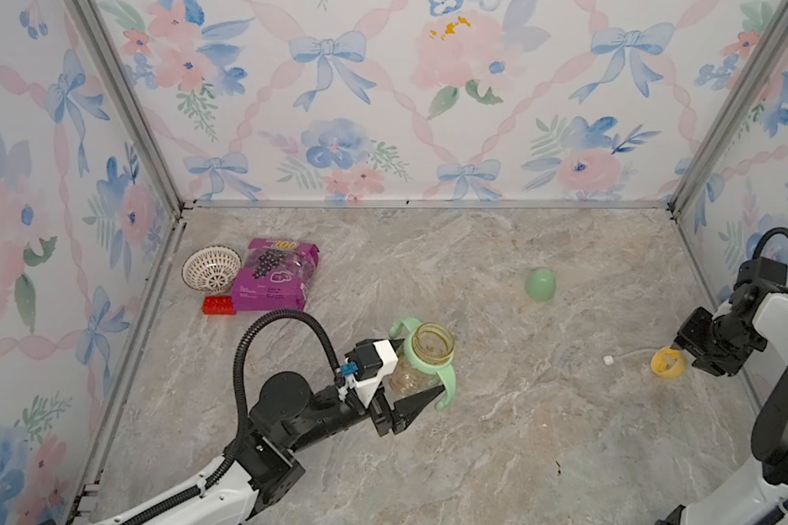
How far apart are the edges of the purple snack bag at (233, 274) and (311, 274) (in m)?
0.150
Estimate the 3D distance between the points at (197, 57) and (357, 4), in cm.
31.9
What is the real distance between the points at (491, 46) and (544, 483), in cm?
77.3
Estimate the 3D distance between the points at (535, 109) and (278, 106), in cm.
52.5
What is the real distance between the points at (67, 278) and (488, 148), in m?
0.852
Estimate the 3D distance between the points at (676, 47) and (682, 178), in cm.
34.4
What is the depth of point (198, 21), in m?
0.937
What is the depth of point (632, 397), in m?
0.942
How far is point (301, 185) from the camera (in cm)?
123.5
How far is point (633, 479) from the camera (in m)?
0.851
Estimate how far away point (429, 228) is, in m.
1.196
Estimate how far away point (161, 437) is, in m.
0.891
